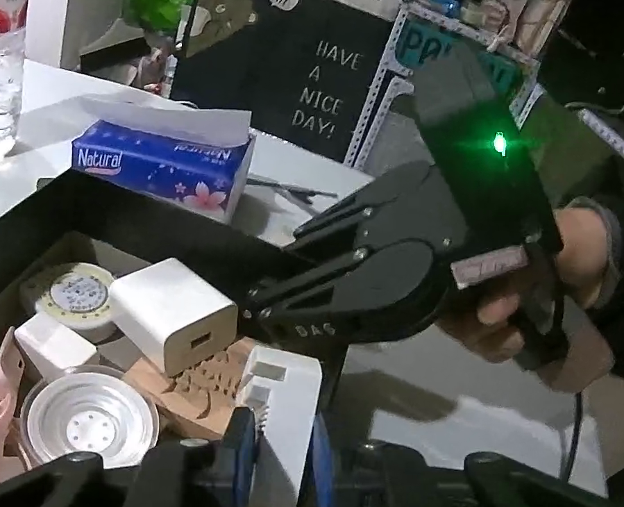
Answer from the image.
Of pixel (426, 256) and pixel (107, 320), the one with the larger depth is pixel (107, 320).
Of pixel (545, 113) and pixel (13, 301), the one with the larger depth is pixel (545, 113).
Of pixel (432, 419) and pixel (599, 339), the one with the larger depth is pixel (432, 419).
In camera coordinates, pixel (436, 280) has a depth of 19 centimetres.
